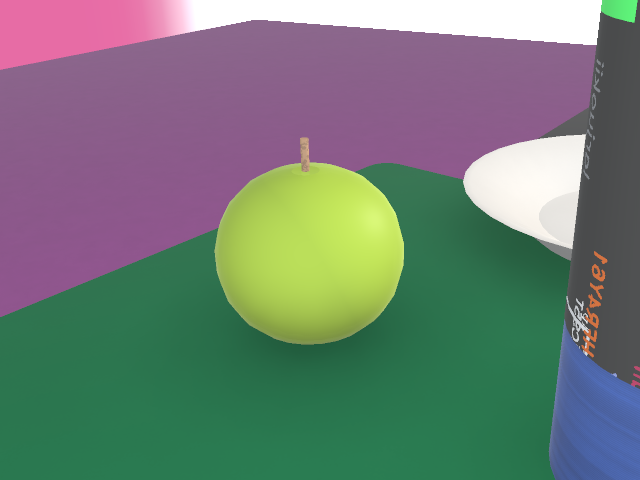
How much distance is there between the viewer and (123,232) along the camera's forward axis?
2.131m

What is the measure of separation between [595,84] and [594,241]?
0.031 meters

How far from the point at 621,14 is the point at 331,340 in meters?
0.129

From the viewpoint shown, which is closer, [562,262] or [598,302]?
[598,302]

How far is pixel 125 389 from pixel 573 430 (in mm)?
127

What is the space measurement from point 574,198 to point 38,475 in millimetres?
250

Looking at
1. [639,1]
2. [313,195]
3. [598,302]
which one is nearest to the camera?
[639,1]

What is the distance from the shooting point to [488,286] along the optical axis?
266mm

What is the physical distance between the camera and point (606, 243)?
141 millimetres

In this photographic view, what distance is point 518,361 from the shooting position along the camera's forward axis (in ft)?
0.728

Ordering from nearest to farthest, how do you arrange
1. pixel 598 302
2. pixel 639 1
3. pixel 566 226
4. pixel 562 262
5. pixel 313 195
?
pixel 639 1, pixel 598 302, pixel 313 195, pixel 562 262, pixel 566 226

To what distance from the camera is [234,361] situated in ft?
0.747

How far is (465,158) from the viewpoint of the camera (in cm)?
262.4

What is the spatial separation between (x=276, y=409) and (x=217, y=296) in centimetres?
7.2

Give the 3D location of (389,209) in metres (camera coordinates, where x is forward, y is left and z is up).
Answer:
(0.223, -0.021, 0.009)

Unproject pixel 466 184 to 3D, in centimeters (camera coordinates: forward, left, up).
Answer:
(30.5, -6.2, 2.3)

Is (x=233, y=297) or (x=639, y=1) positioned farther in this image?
(x=233, y=297)

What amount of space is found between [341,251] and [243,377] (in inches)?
1.99

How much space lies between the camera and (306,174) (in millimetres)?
218

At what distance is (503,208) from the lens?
0.297 meters

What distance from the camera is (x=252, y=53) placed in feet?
15.465

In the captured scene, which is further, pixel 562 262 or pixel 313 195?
pixel 562 262

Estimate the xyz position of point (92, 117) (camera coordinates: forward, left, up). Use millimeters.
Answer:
(3367, 1058, 570)
